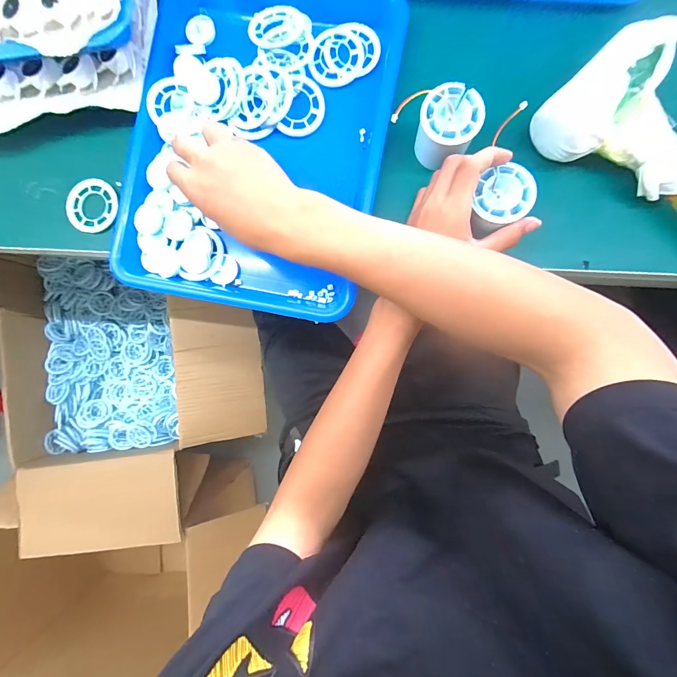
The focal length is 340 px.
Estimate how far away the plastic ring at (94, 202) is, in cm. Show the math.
Edge pixels: (91, 177), (91, 234)
True size ≈ 6.2 cm
Size in the image = 234 - 177 = 57 px
Distance from the camera = focal length · true size / size in the image = 340 · 6.2 / 57 = 37.0 cm
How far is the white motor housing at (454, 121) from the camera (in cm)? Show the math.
Edge pixels: (438, 85), (438, 169)
True size ≈ 8.0 cm
Size in the image = 169 - 85 = 84 px
Distance from the camera = focal length · true size / size in the image = 340 · 8.0 / 84 = 32.4 cm
